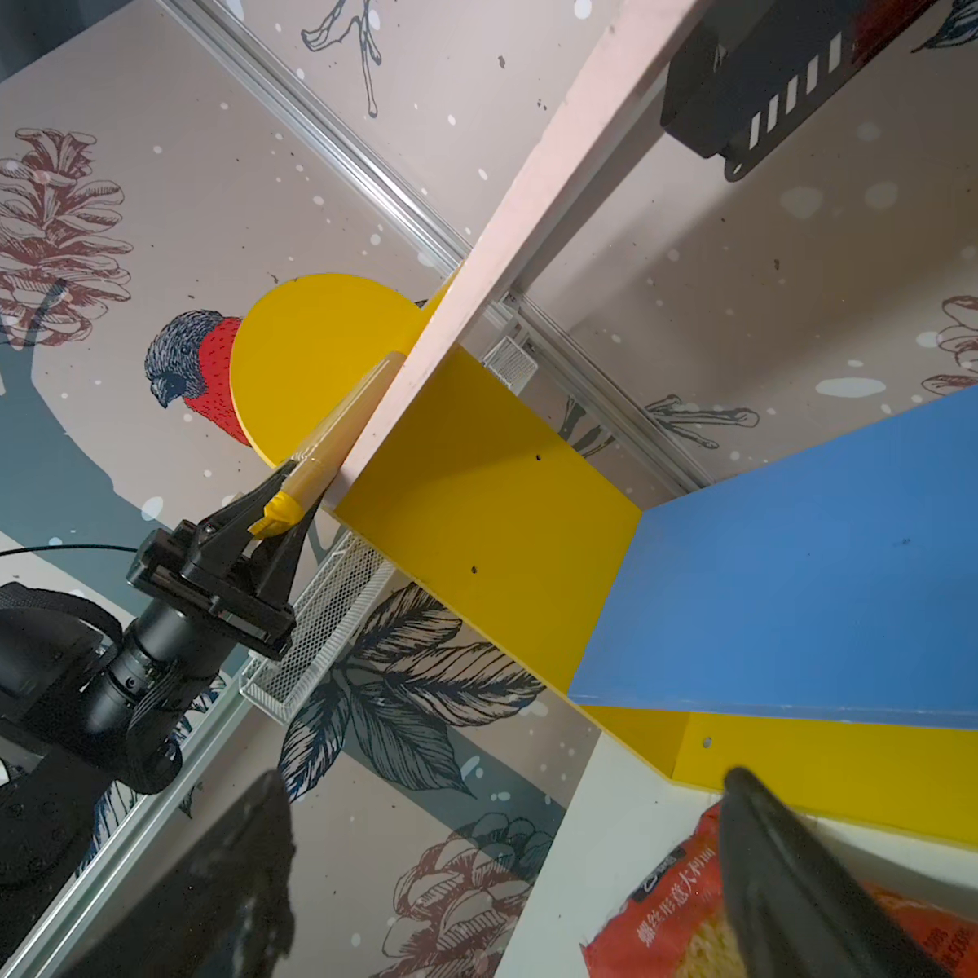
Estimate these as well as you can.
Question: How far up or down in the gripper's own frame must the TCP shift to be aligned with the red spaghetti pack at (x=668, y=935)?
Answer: 0.32 m down.

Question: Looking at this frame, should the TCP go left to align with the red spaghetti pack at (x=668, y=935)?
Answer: No.

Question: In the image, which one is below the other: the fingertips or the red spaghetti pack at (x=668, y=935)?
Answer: The red spaghetti pack at (x=668, y=935).

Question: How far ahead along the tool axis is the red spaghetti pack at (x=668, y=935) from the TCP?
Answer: 0.14 m.

